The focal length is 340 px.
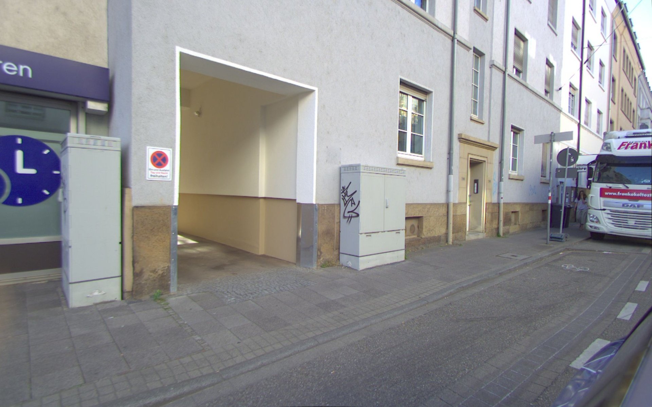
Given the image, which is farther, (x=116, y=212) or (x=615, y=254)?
(x=615, y=254)

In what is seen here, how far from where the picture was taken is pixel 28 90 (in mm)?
4405

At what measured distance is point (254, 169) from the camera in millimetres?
7258

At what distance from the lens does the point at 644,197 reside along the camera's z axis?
1054 centimetres

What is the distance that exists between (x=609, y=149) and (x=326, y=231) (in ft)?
36.5

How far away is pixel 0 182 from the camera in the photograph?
4.38 meters

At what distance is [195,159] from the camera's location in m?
9.65

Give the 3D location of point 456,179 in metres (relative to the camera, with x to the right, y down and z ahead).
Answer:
(3.79, -0.55, 9.45)

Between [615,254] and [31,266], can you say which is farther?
[615,254]

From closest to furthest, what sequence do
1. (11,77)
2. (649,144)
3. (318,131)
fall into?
(11,77) < (318,131) < (649,144)

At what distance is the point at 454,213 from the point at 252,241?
18.2 feet

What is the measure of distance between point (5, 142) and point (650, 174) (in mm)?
15597

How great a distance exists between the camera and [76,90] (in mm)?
4429

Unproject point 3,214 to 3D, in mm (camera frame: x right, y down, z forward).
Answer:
(-4188, 195, 4443)

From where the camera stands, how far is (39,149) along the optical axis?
15.3 ft

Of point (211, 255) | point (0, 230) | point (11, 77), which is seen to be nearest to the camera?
point (11, 77)

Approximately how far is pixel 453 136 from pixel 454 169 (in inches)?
35.8

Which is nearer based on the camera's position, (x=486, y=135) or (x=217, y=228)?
(x=217, y=228)

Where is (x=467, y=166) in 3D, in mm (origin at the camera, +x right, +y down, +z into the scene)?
(4237, -922, 9811)

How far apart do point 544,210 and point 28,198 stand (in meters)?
17.5

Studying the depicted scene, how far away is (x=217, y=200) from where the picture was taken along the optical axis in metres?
8.82

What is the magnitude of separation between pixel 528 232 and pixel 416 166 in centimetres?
691

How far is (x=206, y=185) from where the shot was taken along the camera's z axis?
9090 millimetres
